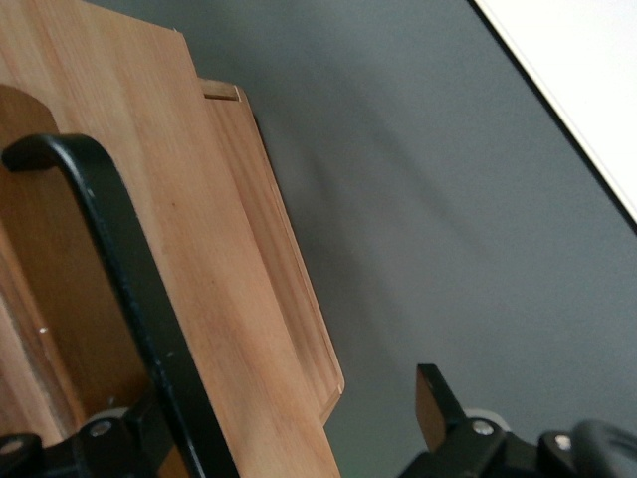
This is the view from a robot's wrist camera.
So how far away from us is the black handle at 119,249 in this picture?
Roughly 0.10 m from the viewpoint.
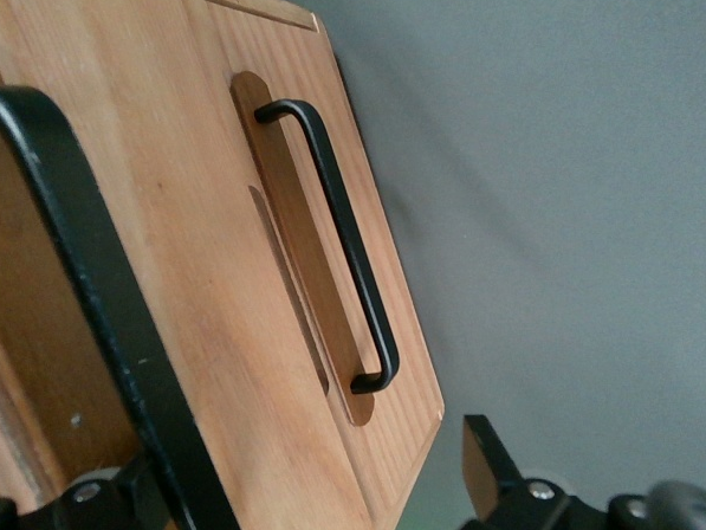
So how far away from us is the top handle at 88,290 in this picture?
Roughly 0.10 m from the viewpoint.
